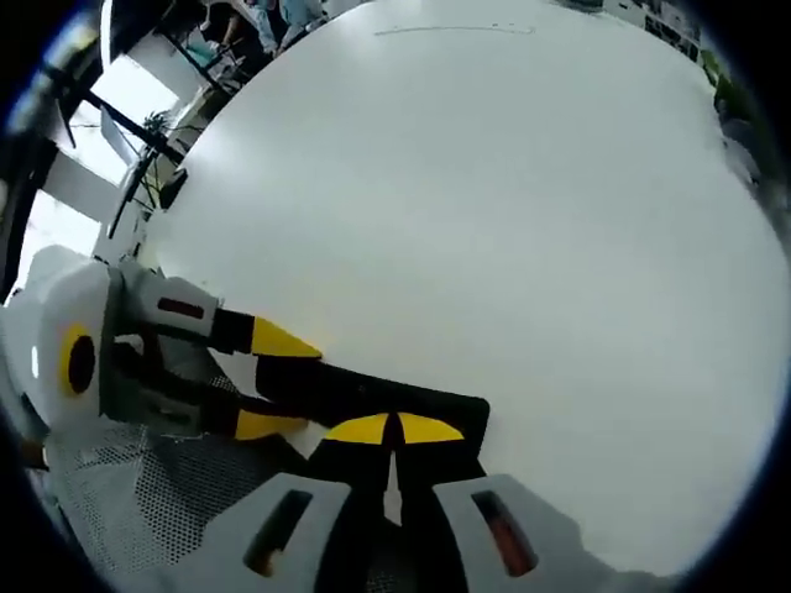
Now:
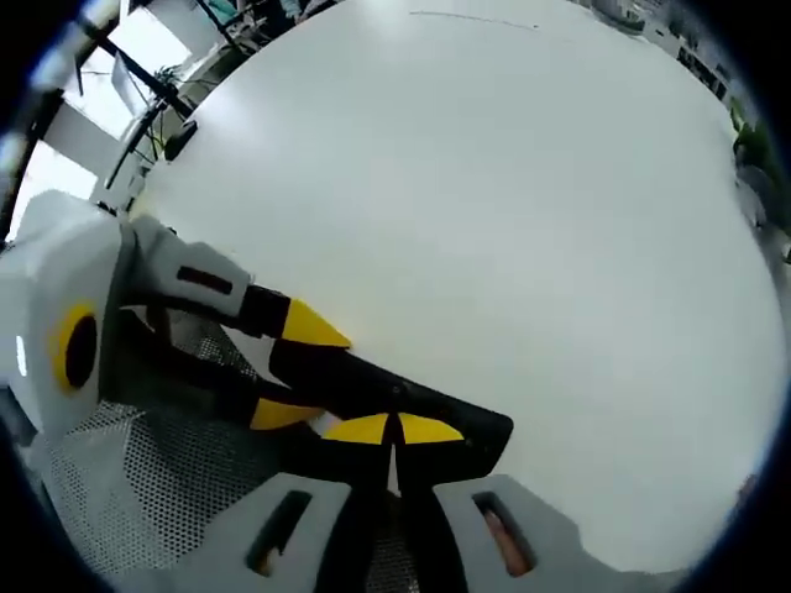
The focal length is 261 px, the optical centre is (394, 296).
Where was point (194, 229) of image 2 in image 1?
[192, 269]
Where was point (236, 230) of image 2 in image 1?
[227, 268]
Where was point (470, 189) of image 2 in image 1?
[437, 198]
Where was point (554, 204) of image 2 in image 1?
[527, 198]
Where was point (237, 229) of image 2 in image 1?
[228, 266]
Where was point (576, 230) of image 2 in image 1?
[554, 221]
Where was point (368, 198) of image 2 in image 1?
[341, 223]
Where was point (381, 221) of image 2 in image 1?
[353, 244]
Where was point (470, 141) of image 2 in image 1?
[435, 150]
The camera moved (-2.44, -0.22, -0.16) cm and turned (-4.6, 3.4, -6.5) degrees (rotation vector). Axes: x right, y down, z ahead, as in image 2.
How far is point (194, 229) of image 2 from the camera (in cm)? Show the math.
Match in image 1: (192, 269)
Lens distortion: too large to triangulate
Depth by eye ≈ 23.9 cm
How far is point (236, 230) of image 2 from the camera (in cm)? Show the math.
Match in image 1: (227, 268)
Lens distortion: too large to triangulate
Depth by eye ≈ 21.3 cm
